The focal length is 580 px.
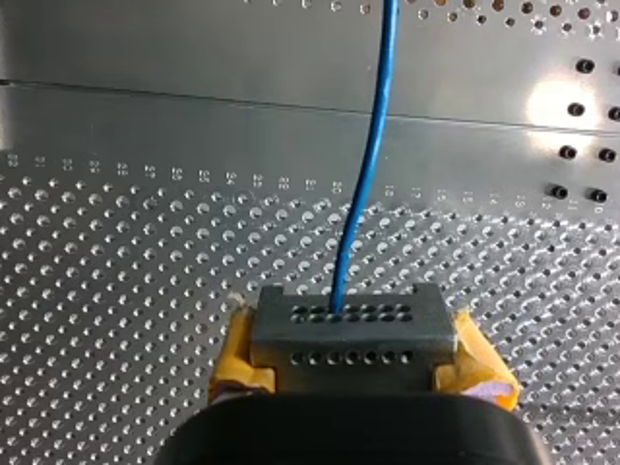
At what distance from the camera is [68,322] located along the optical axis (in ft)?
1.58

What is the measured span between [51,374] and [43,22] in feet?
0.91

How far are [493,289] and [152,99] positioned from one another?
29.6cm

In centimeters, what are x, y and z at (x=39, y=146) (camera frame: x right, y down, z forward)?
(-19.7, -6.3, 44.3)

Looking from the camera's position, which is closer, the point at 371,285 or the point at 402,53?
the point at 402,53

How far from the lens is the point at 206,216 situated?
0.45m

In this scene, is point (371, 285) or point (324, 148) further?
point (371, 285)

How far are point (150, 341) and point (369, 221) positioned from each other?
0.20 m

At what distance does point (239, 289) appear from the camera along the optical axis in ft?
1.53

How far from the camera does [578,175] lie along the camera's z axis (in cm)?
42.9

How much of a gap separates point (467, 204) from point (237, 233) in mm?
178

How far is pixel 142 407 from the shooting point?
501 millimetres

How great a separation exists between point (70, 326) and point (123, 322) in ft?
0.14

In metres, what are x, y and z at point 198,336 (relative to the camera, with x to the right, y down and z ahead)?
(-0.091, 0.085, 0.480)

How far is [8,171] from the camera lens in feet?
1.47

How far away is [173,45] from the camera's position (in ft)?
1.37

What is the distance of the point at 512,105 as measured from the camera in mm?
418

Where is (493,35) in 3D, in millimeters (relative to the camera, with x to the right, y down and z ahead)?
(128, -137, 405)

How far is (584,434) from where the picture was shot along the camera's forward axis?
1.613 feet

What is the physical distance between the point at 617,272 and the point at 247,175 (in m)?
0.30

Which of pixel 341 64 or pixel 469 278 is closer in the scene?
pixel 341 64
